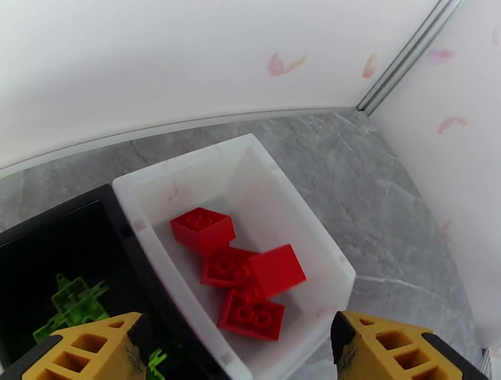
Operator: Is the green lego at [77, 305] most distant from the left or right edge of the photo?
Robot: right
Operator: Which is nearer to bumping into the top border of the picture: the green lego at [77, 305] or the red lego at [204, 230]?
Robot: the red lego
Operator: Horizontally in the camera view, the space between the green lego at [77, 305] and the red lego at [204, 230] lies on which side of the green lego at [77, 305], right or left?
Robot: right
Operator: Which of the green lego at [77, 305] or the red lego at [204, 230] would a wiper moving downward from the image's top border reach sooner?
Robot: the red lego
